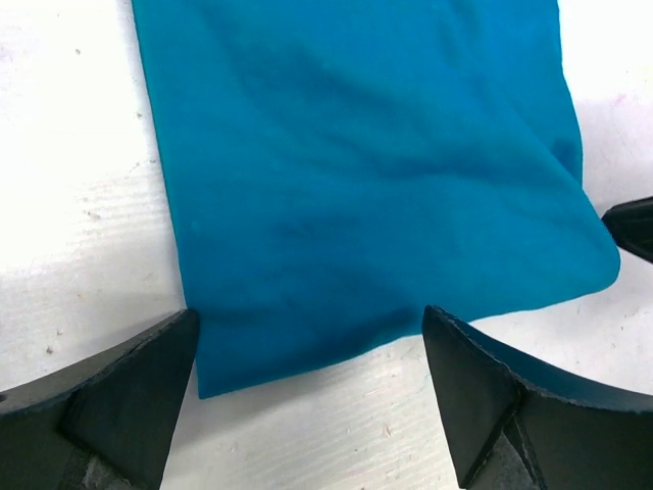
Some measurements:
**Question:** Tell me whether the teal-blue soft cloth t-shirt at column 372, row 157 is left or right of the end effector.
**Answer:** Right, I think.

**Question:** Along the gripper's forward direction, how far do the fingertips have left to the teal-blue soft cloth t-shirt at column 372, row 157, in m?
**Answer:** 0.059 metres forward.

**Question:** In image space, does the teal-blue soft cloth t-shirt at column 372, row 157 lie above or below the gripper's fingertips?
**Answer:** The teal-blue soft cloth t-shirt at column 372, row 157 appears above the gripper's fingertips in the picture.

